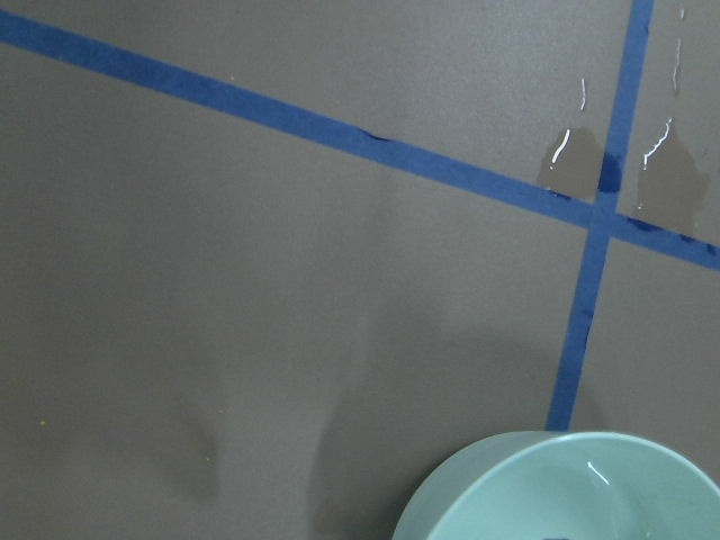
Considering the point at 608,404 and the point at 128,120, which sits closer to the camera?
the point at 128,120

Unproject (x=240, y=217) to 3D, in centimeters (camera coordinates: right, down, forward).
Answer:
(-4.1, -1.9, 17.8)

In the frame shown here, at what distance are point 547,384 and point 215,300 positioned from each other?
12.6 centimetres

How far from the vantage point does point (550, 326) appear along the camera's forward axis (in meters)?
0.199

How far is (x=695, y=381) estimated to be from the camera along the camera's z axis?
8.28 inches

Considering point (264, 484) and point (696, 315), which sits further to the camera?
point (696, 315)

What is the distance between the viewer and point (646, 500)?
17.7cm

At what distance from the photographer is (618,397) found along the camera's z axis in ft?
0.667

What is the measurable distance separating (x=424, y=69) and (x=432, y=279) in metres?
0.077

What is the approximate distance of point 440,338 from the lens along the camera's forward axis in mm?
190

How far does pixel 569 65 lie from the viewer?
204 mm

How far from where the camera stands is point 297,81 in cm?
18.3

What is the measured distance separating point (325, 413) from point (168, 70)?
0.419ft

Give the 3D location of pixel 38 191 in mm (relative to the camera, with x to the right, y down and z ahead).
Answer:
(-102, -26, 166)

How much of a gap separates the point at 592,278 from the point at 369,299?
3.49 inches

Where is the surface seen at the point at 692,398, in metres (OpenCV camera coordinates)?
(0.134, 0.051, 0.210)

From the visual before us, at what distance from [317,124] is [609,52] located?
4.80 inches

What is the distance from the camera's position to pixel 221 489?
173 mm

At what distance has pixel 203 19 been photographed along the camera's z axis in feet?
0.582

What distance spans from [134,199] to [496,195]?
0.128 metres
